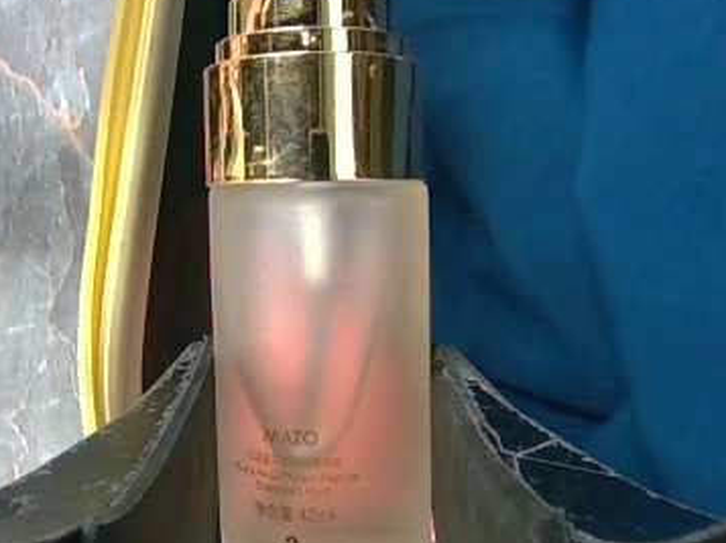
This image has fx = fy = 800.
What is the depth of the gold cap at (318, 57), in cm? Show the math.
Physical size ≈ 3.0 cm
Edge pixels: (215, 60), (407, 56)
Apparent size = sqrt((407 - 215)^2 + (60 - 56)^2) = 192 px
Depth = focal length * physical size / apparent size = 800 * 3.0 / 192 = 12.5 cm
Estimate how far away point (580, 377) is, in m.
0.144
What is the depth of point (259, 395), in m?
0.124
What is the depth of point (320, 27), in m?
0.119
